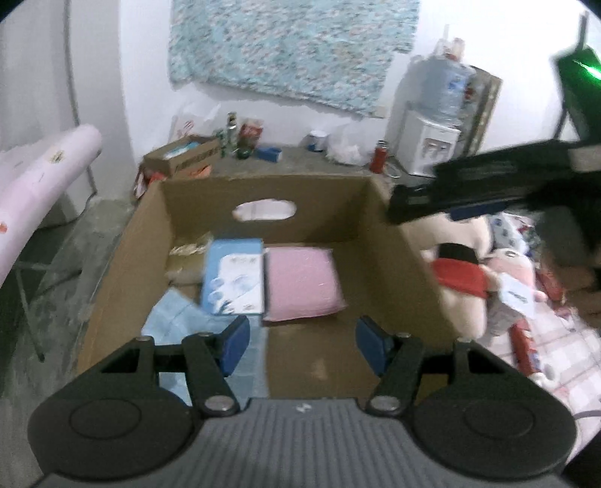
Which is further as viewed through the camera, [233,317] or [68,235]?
[68,235]

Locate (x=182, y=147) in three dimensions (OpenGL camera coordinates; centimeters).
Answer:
(-54.1, 48.7, -109.5)

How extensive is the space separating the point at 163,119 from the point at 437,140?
1.567 metres

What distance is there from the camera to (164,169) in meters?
1.017

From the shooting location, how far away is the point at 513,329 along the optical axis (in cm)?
31.3

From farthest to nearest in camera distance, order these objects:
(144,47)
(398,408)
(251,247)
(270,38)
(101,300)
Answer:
(270,38) → (144,47) → (251,247) → (101,300) → (398,408)

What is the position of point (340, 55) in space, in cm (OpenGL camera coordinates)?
(21.1, 112.1, -124.4)

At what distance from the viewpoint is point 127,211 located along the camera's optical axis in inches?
41.94

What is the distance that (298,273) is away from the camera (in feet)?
1.060

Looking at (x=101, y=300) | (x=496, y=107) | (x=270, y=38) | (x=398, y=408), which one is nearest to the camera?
(x=398, y=408)

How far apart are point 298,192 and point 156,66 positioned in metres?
1.350

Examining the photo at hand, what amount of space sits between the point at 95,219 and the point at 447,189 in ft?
4.429

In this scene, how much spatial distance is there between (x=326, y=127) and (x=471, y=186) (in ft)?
5.367

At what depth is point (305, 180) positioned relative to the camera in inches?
13.10

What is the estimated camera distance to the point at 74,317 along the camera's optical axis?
678 mm

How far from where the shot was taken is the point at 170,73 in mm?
1208

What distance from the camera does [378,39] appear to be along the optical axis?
1.163m

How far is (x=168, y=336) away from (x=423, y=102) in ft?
5.605

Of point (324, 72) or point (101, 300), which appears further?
point (324, 72)

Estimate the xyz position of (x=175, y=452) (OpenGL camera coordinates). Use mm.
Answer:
(-26, -40, -41)

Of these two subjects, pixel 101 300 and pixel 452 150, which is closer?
pixel 101 300

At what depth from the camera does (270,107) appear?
1.471 metres

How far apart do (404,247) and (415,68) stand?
1614mm
